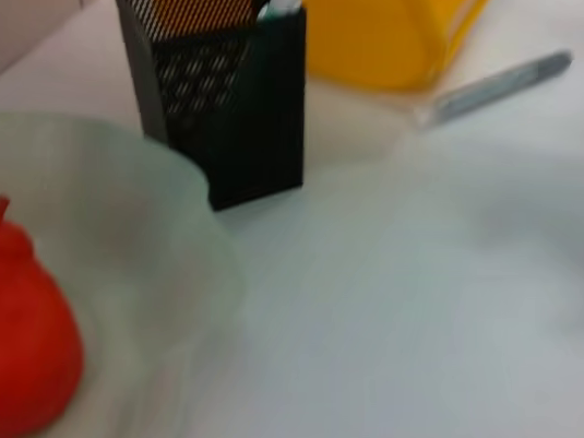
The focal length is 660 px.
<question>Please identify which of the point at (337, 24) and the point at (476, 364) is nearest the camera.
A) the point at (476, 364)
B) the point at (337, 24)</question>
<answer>A</answer>
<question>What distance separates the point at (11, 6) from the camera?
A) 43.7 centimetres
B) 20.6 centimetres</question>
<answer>A</answer>
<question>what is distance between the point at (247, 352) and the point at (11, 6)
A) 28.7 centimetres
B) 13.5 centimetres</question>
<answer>A</answer>
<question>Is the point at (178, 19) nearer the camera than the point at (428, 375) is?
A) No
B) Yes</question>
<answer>A</answer>
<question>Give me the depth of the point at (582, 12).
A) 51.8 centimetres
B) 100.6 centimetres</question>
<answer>A</answer>
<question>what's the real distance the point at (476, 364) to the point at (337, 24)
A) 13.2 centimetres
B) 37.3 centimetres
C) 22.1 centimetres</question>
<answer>C</answer>
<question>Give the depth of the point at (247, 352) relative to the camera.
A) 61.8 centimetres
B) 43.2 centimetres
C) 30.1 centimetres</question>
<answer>C</answer>
